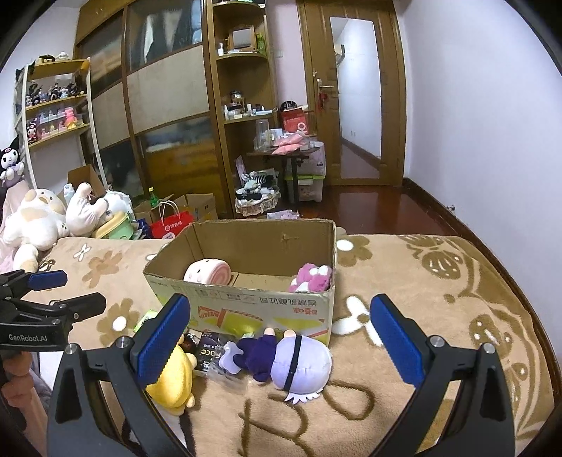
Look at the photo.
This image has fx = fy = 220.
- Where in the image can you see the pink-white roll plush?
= x=208, y=272
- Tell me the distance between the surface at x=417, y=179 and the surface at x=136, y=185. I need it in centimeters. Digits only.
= 246.7
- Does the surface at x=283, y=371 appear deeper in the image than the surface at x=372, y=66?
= No
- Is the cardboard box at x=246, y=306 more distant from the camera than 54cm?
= No
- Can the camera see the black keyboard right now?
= No
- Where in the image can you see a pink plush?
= x=313, y=278
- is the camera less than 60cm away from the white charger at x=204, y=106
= White charger not visible
